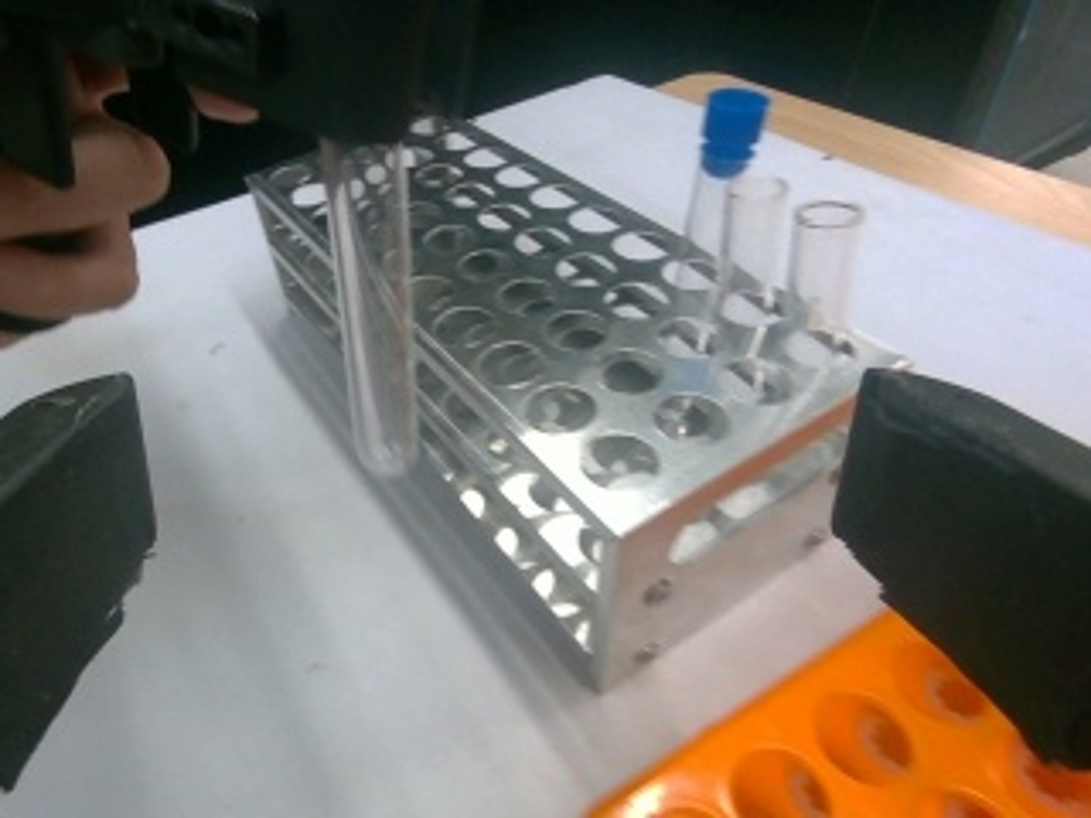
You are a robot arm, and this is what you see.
- longest side of the blue cap: 0.02 m
- estimated depth of the blue cap: 0.19 m
